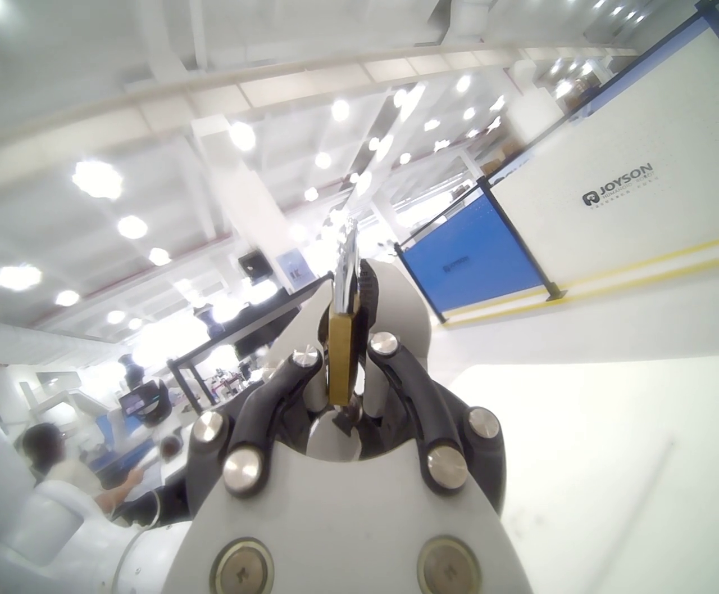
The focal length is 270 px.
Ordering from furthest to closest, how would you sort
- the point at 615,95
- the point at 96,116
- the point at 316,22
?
the point at 316,22 > the point at 96,116 > the point at 615,95

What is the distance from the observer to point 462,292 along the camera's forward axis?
3166 mm

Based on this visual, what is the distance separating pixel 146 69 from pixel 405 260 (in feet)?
10.948

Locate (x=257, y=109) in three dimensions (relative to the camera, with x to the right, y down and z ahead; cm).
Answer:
(-99.6, -186.6, 276.3)

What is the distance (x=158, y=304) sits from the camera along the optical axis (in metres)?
5.452

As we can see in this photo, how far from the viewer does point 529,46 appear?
470.8 centimetres

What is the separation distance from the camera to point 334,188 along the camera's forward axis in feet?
18.135

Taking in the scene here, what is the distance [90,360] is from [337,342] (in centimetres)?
700.3

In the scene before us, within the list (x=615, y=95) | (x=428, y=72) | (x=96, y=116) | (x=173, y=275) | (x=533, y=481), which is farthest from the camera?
(x=173, y=275)

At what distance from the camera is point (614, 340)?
1.329 meters

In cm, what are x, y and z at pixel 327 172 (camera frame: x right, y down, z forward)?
(-47.5, -211.1, 495.7)

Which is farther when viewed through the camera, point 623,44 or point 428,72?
point 623,44

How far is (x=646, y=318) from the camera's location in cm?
128.9

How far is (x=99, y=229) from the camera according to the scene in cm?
324.3

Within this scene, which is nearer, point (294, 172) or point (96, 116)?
point (96, 116)

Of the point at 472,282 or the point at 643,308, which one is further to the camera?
the point at 472,282

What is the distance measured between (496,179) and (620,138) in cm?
83.4

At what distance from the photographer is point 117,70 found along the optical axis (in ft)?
6.939

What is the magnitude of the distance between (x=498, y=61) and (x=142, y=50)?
5251 millimetres

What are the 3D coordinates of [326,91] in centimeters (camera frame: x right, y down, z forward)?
(-31.5, -232.3, 312.3)

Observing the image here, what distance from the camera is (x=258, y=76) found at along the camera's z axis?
2.801 metres

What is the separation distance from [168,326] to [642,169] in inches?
284.33

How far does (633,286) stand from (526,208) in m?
0.889
